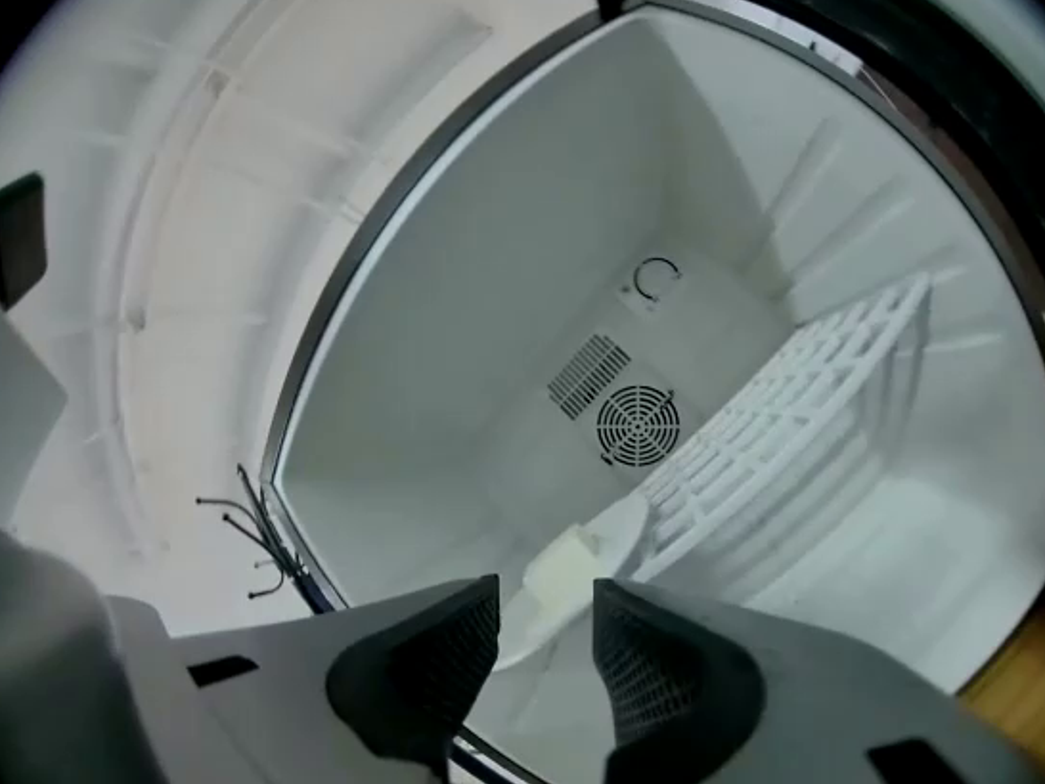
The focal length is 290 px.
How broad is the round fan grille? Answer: 8.8 centimetres.
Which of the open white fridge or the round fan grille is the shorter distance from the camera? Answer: The open white fridge.
